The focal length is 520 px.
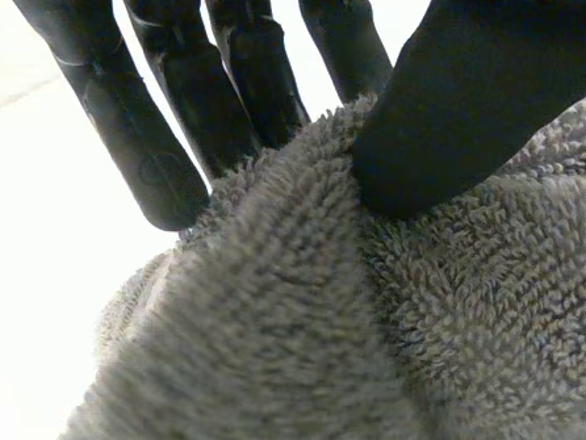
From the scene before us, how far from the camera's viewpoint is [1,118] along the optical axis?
1.930ft

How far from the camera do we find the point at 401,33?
0.41 metres

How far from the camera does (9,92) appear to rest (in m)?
0.62

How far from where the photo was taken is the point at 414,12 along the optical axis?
43.4 centimetres

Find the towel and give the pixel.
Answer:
(482,335)

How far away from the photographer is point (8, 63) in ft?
2.02
